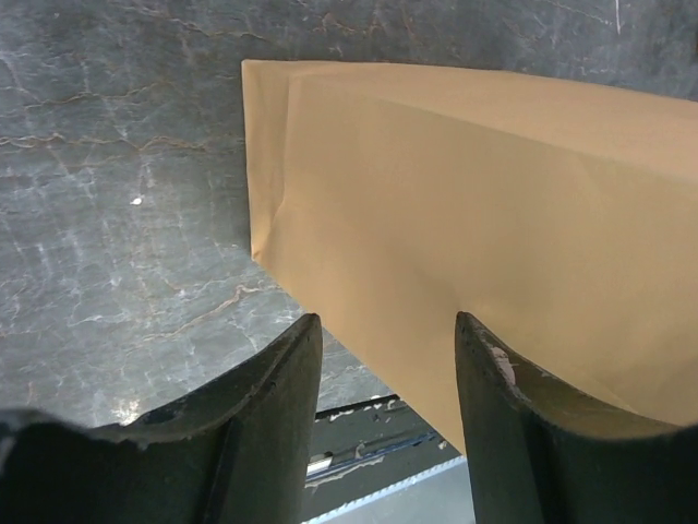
the bag wall at (x=577, y=207) further from lens than the spot at (x=530, y=495)
yes
Report the depth value at the spot at (x=235, y=293).
approx. 294 mm
What depth would a depth sensor at the camera report for the spot at (x=477, y=333)?
approx. 118 mm
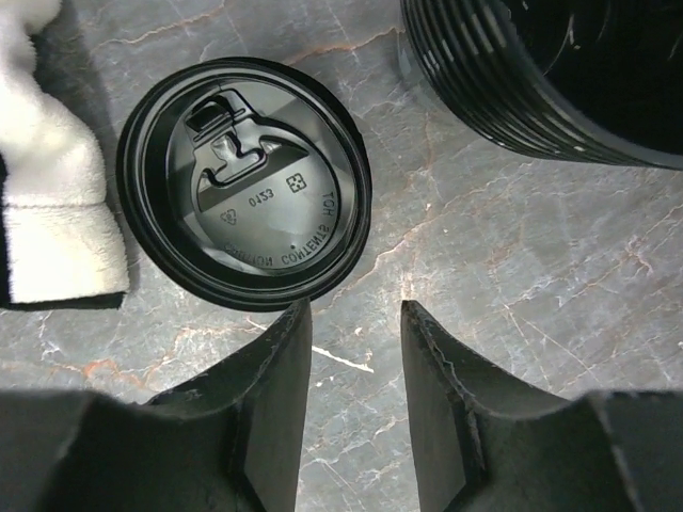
the ribbed black open cup at (x=604, y=75) further from lens than the round black plastic lid at (x=243, y=184)
no
Report the depth value at the spot at (x=43, y=243).
approx. 180 mm
What depth would a depth sensor at the camera report for the spot at (x=272, y=217)?
approx. 184 mm
